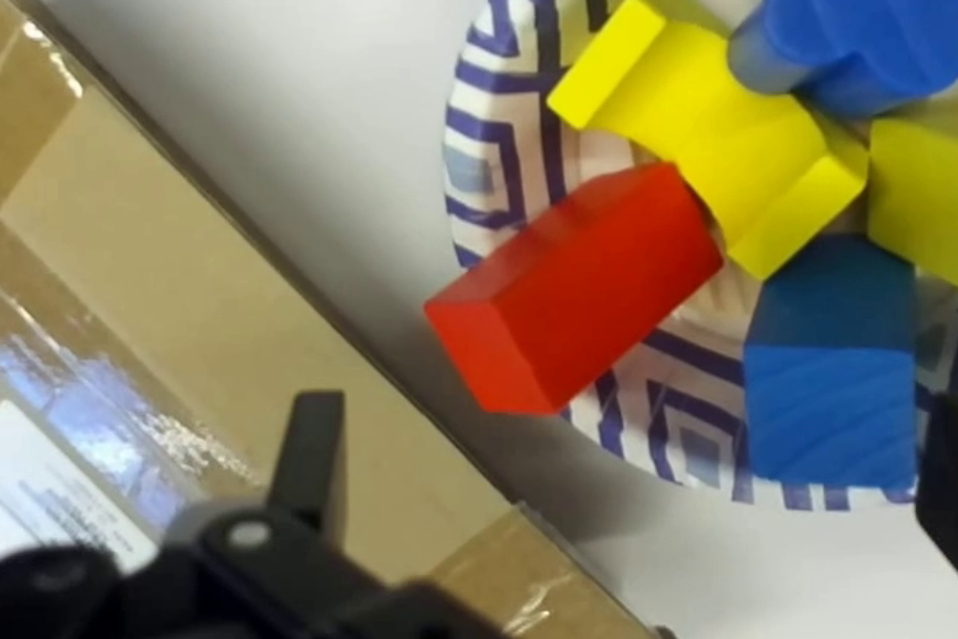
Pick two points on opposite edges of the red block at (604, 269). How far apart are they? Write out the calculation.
Physical size ~ 6.4 cm
Opposite edges: (464, 377), (695, 201)
Size in pixels = sqrt((695 - 464)**2 + (377 - 201)**2) = 290 px
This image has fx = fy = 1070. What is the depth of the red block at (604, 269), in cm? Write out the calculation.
Depth = focal length * physical size / size in pixels = 1070 * 6.4 / 290 = 23.6 cm
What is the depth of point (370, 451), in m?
0.26
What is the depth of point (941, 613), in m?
0.28
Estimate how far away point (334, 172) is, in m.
0.30
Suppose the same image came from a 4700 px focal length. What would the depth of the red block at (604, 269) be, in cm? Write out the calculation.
Depth = focal length * physical size / size in pixels = 4700 * 6.4 / 290 = 103.7 cm
